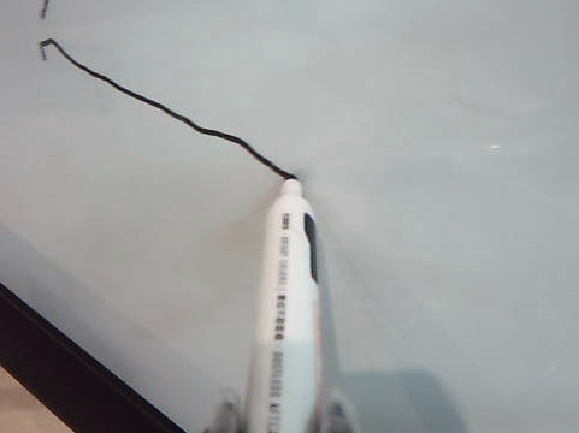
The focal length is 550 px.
- the camera and the spot at column 63, row 43 less than 7 inches apart? Return a boolean.
- false
- the camera and the spot at column 131, row 30 less than 5.4 inches apart? Return a boolean.
- false
- the camera and the spot at column 184, row 51 less than 3.2 inches apart? Return a boolean.
- false
- the camera and the spot at column 140, row 21 less than 6 inches apart? Return a boolean.
- false
- the camera and the spot at column 105, row 28 less than 6.2 inches apart? Return a boolean.
- false
- the camera and the spot at column 137, row 59 less than 4 inches apart? Return a boolean.
- false
- Straight-line distance, the spot at column 131, row 30 to the spot at column 184, row 51, in inches?
- 1.1 inches
- How far apart are the spot at column 105, row 28 and the spot at column 140, row 21 in real space, point to point, in inches?
- 0.9 inches
